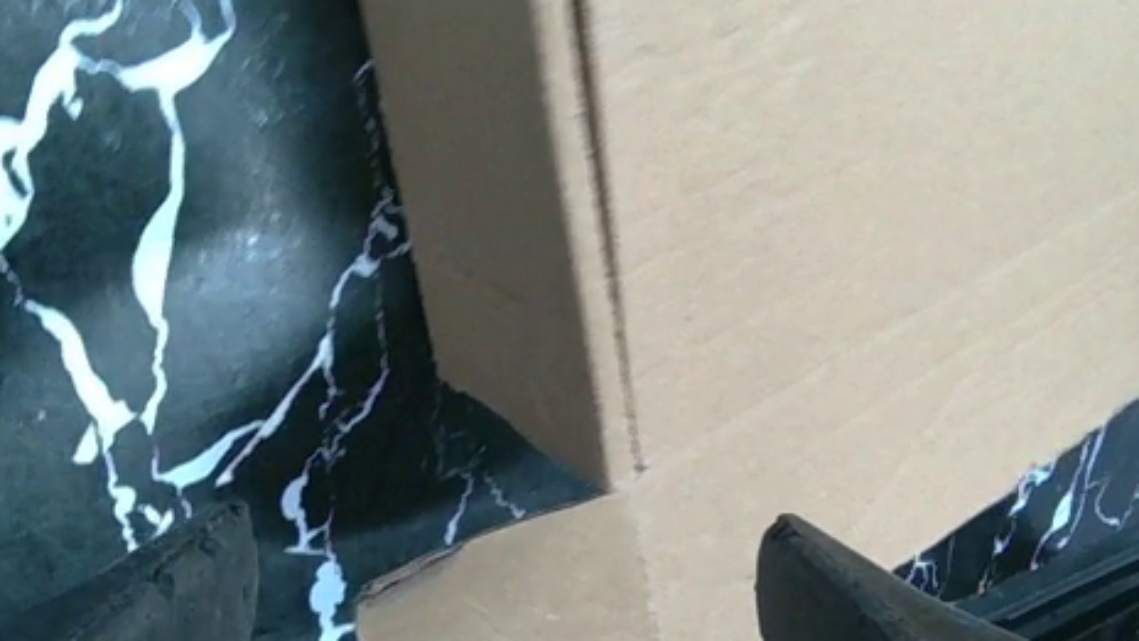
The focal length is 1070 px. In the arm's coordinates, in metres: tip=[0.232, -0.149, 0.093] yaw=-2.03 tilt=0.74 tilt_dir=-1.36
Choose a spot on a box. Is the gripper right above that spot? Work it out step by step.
Box: at (860, 82)
Spot straight below the gripper: (274, 354)
Error right in the image ≈ 0.083 m
Error up in the image ≈ 0.052 m
Image right, in the arm's axes = (cos(yaw), sin(yaw)) = (cos(-2.03), sin(-2.03)) = (-0.443, -0.896)
Image up, in the arm's axes = (-sin(yaw), cos(yaw)) = (0.896, -0.443)
Move = error right · image right + error up · image up = 0.083 · (-0.443, -0.896) + 0.052 · (0.896, -0.443) = (0.010, -0.097) m
Goal = tip + move = (0.232, -0.149) + (0.010, -0.097) = (0.242, -0.246) m
Distance to move = √(0.010² + (-0.097)²) = 0.098 m
Lined up (within 0.02 m)? 0.098 ≥ 0.02, so no
